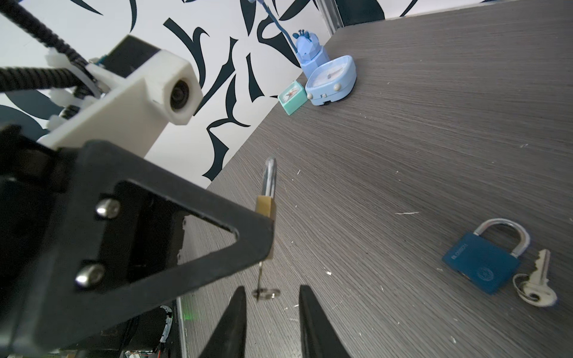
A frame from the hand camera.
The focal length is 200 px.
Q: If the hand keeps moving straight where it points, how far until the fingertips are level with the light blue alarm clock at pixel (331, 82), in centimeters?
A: 34.8
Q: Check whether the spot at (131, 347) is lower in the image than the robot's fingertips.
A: Yes.
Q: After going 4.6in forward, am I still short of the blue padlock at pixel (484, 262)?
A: No.
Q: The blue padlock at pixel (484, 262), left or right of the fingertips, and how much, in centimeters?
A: 18.3 to the right
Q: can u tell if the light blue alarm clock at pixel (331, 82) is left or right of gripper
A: right
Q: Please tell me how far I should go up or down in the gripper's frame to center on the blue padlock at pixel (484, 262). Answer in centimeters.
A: 4.9 down
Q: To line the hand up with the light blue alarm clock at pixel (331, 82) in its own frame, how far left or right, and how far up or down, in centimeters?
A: 11.2 to the right, 7.3 up
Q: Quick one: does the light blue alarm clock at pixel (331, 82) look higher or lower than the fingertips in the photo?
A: Higher.
